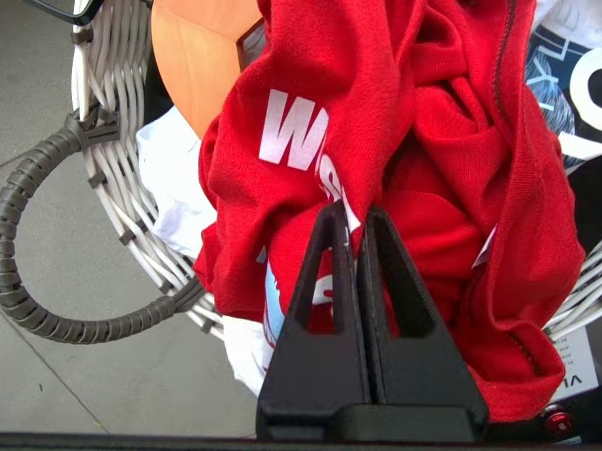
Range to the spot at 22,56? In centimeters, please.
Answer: about 52.2 cm
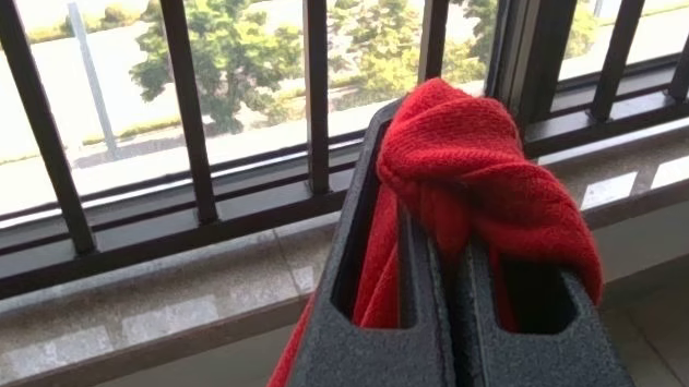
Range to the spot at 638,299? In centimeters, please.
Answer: about 108.1 cm
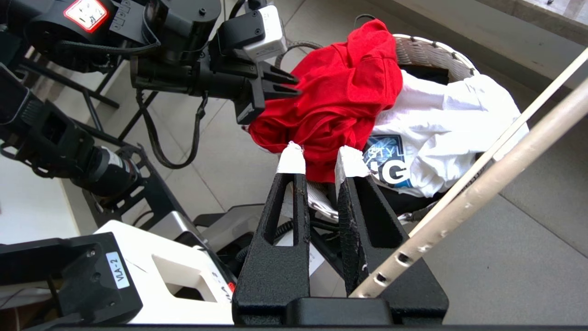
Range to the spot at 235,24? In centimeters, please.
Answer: about 30.8 cm
